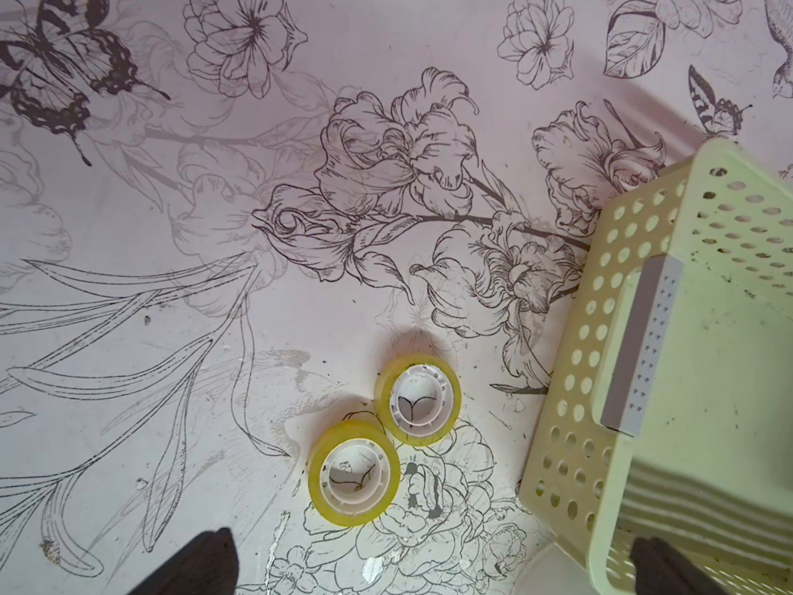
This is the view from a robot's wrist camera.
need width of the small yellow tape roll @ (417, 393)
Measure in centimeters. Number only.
4.7
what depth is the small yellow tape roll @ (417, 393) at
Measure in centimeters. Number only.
24.2
